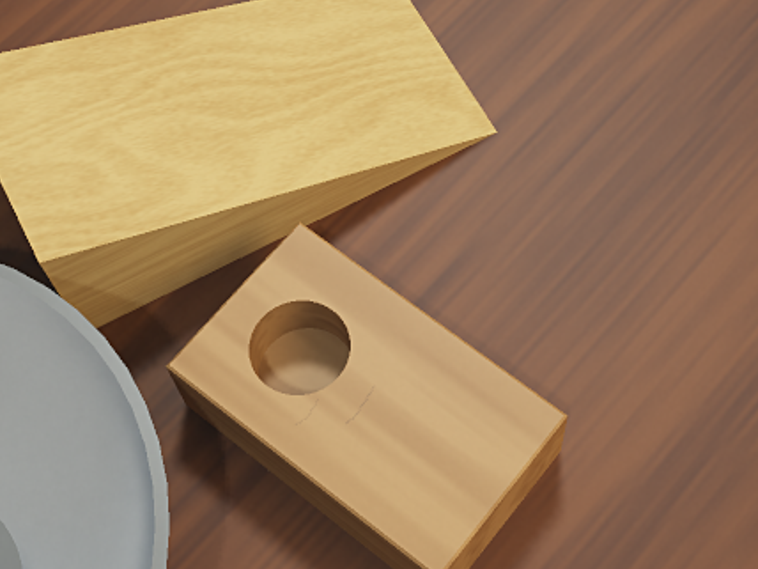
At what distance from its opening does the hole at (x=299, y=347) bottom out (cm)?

1.3

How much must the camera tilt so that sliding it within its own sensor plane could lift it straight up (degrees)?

65

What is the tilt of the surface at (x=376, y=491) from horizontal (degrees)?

0

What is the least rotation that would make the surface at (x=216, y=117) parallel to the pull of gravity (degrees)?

71

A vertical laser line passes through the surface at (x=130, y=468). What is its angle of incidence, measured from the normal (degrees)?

57

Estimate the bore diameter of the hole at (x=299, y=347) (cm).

1.8

